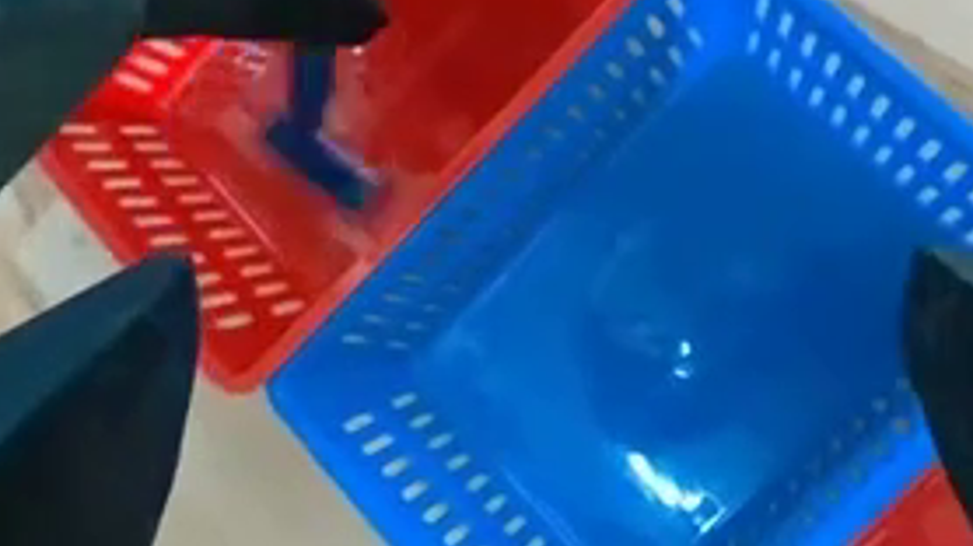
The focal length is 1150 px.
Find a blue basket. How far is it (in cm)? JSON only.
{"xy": [596, 393], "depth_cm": 30.2}
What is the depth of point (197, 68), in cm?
34.4
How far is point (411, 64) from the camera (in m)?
0.328
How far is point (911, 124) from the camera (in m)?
0.250
